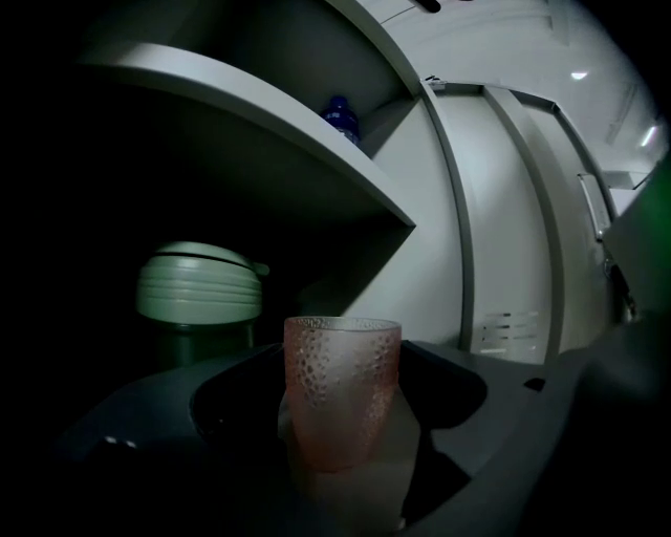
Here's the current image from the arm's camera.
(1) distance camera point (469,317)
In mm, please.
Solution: 108 mm
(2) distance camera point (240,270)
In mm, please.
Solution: 85 mm
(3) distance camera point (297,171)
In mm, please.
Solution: 101 mm
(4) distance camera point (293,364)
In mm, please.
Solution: 67 mm
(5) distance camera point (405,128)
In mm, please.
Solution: 175 mm
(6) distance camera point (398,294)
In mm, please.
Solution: 171 mm
